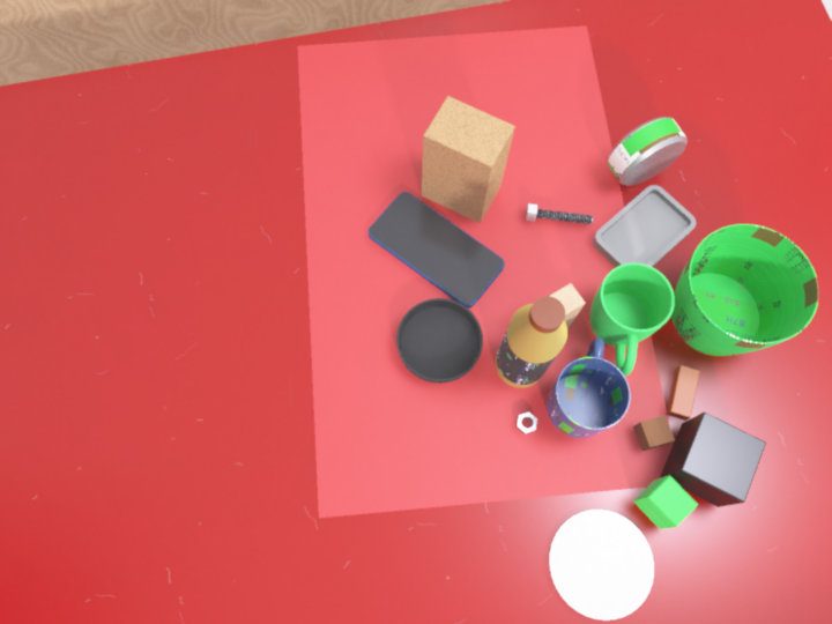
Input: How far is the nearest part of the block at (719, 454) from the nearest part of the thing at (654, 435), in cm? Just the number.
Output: 0.6
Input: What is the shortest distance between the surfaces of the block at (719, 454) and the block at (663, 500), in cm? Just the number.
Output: 0.7
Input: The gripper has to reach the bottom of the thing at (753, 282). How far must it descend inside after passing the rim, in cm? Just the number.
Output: 9.4
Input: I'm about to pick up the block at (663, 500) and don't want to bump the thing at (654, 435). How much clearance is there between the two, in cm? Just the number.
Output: 3.1
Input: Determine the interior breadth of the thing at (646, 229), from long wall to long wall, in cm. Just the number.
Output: 5.9
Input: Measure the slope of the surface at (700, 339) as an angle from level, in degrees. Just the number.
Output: 80
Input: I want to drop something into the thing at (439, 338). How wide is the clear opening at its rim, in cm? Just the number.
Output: 8.8
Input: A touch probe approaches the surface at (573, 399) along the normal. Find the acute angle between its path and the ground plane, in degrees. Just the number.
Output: 90
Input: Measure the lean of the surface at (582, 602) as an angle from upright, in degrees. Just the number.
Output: 90
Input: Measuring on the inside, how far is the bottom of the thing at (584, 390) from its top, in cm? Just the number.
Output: 6.1
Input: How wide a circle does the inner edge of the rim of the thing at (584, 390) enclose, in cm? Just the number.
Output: 7.0
